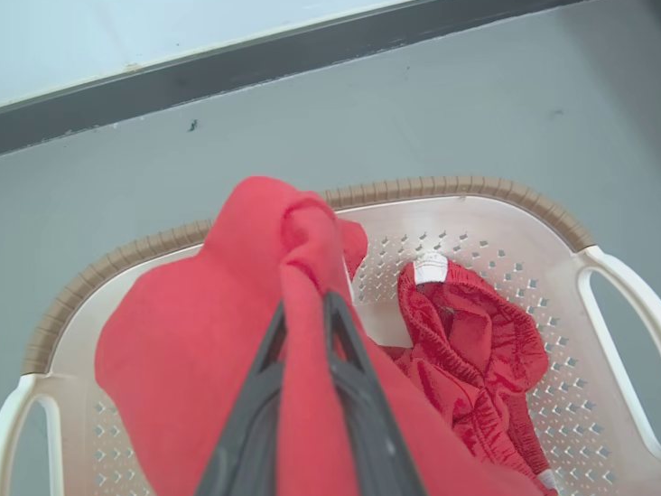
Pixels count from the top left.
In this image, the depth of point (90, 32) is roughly 0.364 m.
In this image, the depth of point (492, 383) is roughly 0.276 m.
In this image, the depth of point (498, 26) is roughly 0.500 m.
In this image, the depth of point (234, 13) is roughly 0.397 m.
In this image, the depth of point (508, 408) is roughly 0.284 m.
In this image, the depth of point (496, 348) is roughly 0.294 m.
